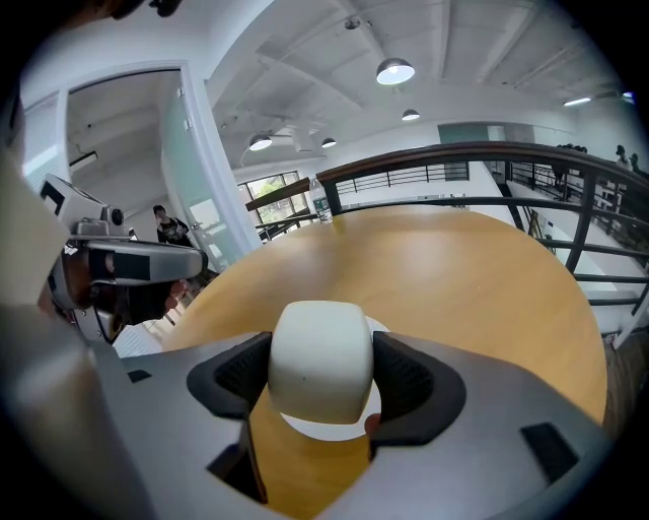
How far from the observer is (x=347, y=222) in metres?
0.617

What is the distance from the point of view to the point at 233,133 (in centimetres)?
301.5

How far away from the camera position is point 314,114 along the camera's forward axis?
389.0 centimetres

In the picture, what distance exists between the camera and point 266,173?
175.98 inches

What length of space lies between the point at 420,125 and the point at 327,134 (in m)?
3.399

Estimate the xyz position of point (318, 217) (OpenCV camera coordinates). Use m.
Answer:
(-0.021, -0.173, 0.684)

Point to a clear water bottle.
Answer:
[321, 199]

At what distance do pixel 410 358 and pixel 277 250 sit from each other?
0.567m

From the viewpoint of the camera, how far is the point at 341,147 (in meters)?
5.346

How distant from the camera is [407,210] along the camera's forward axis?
0.548 metres

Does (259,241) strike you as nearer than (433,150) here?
No

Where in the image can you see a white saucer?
[327,429]

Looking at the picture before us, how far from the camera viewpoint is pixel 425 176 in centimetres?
451.0

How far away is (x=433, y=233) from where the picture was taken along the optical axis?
348 mm

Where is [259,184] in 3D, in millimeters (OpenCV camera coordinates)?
(-2199, -2442, 4726)

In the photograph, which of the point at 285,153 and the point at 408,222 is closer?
the point at 408,222

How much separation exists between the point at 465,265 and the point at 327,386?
30.1 centimetres

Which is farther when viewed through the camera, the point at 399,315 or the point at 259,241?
the point at 259,241

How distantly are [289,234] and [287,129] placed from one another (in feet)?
13.004
